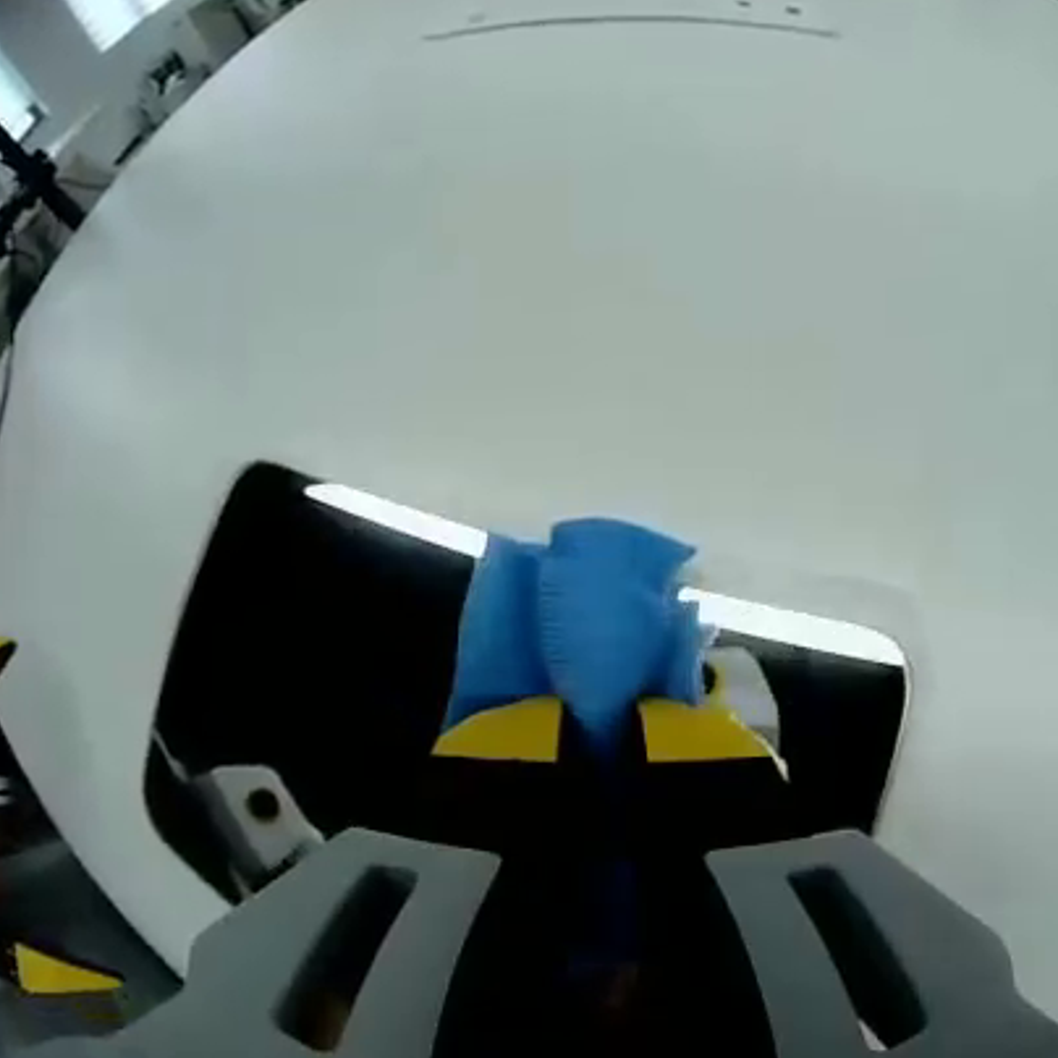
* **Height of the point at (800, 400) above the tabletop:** 0.000 m
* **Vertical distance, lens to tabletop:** 0.148 m
